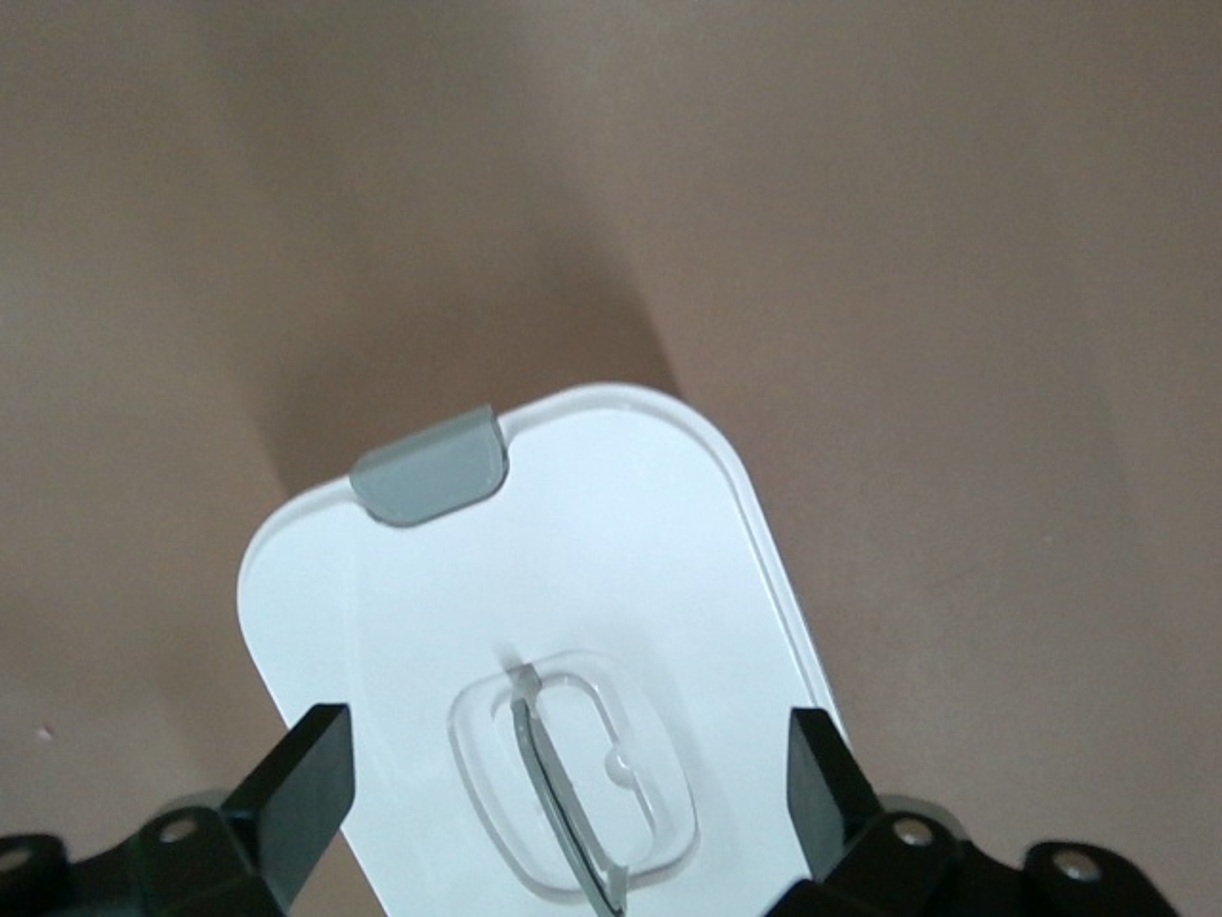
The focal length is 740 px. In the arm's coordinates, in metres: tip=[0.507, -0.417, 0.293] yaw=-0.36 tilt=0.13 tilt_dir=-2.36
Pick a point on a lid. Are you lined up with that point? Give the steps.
Lid: pixel (573, 554)
Spot straight below the gripper: (610, 548)
Gap right in the image: about -0.015 m
Gap up in the image: about -0.002 m
Image right, in the arm's axes = (cos(yaw), sin(yaw)) = (cos(-0.36), sin(-0.36)) = (0.936, -0.352)
Image up, in the arm's axes = (-sin(yaw), cos(yaw)) = (0.352, 0.936)
Move = gap right * image right + gap up * image up = -0.015 * (0.936, -0.352) + (-0.002) * (0.352, 0.936) = (-0.015, 0.003) m
New position = tip + move = (0.507, -0.417) + (-0.015, 0.003) = (0.492, -0.414) m
Distance to move = sqrt((-0.015)^2 + 0.003^2) = 0.015 m
Lined up (within 0.02 m)? 0.015 < 0.02, so yes
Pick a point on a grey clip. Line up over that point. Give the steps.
Grey clip: pixel (434, 467)
Spot straight below the gripper: (610, 548)
Gap right in the image: about -0.068 m
Gap up in the image: about 0.036 m
Image right, in the arm's axes = (cos(yaw), sin(yaw)) = (cos(-0.36), sin(-0.36)) = (0.936, -0.352)
Image up, in the arm's axes = (-sin(yaw), cos(yaw)) = (0.352, 0.936)
Move = gap right * image right + gap up * image up = -0.068 * (0.936, -0.352) + 0.036 * (0.352, 0.936) = (-0.051, 0.058) m
New position = tip + move = (0.507, -0.417) + (-0.051, 0.058) = (0.456, -0.359) m
Distance to move = sqrt((-0.051)^2 + 0.058^2) = 0.077 m
Already lined up (within 0.02 m)? 0.077 >= 0.02, so no
